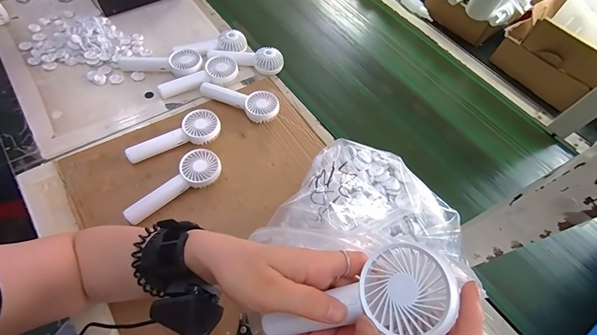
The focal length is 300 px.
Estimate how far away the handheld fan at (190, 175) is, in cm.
44.1
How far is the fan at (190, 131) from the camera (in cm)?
48.7
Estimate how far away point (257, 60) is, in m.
0.582
